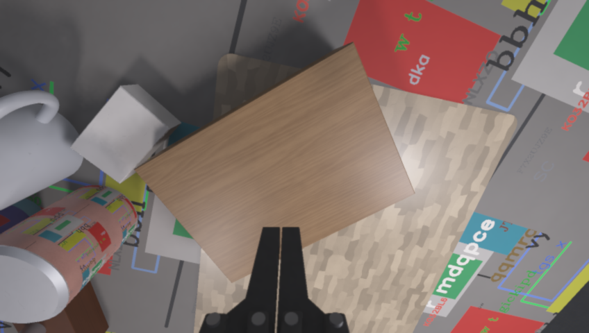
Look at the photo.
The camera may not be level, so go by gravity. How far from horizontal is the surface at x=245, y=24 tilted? Approximately 0 deg.
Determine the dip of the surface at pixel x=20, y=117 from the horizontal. Approximately 90 deg.
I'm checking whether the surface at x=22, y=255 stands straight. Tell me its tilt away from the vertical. Approximately 45 deg.
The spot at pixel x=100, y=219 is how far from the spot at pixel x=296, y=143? Approximately 19.9 centimetres.
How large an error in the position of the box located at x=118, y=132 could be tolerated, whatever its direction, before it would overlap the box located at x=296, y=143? Approximately 0.5 centimetres.
